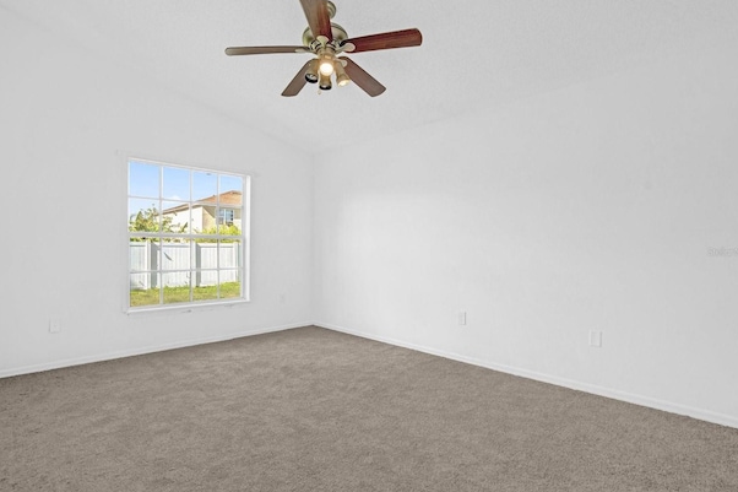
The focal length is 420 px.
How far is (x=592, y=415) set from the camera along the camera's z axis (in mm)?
2909

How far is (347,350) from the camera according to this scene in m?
4.62

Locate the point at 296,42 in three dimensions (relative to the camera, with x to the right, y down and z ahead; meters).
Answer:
(-0.60, -1.67, 3.48)

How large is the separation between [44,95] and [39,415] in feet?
9.26

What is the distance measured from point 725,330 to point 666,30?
2.00 metres

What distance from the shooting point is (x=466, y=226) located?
426 centimetres

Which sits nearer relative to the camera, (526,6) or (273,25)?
(526,6)

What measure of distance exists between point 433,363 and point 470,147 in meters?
2.16

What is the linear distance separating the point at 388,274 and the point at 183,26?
3.17 m

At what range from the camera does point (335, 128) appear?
197 inches

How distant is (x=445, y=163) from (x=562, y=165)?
1.20 meters

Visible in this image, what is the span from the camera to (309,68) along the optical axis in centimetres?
283

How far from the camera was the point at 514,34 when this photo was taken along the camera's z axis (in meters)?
3.01

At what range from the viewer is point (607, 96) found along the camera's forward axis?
3.33 m

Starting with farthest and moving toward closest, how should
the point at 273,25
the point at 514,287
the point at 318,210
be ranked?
the point at 318,210
the point at 514,287
the point at 273,25

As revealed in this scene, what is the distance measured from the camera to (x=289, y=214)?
574 cm

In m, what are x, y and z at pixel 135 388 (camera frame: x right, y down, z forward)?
(-1.86, 1.13, 3.32)

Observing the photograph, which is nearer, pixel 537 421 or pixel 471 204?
pixel 537 421

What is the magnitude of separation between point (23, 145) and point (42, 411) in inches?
92.5

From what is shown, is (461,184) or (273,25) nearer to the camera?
(273,25)

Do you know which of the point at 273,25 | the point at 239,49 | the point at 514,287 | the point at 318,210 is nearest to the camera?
the point at 239,49

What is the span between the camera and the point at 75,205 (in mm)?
3980

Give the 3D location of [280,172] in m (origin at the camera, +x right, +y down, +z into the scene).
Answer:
(-1.18, -0.98, 5.62)
